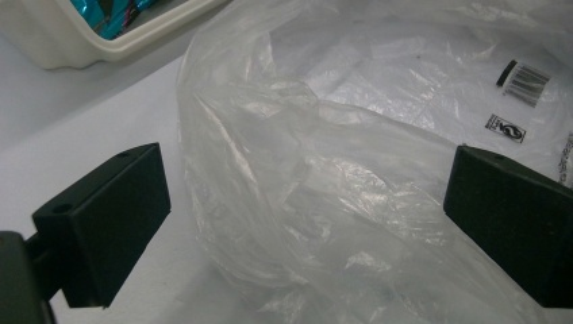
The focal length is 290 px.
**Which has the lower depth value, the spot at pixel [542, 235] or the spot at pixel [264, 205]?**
Going with the spot at pixel [542, 235].

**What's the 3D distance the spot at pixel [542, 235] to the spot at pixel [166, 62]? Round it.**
Best guess: 22 centimeters.

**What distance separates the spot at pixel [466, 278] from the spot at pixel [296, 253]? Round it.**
Estimated: 7 centimeters.

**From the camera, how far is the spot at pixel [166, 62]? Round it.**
21 centimeters.

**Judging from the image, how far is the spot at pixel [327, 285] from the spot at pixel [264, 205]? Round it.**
Roughly 4 centimeters in a straight line.

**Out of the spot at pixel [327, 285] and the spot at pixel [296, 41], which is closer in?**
The spot at pixel [327, 285] sits closer.

